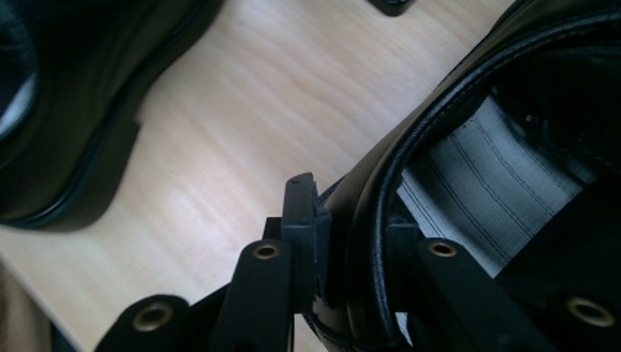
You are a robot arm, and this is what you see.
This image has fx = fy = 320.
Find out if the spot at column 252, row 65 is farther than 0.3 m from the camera no
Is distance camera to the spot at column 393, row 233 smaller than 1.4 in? no
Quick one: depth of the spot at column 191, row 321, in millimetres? 57 mm
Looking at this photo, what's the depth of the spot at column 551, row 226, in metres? 0.202 m
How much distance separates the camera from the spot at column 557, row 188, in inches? 8.0 in
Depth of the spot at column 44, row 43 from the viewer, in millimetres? 141 mm
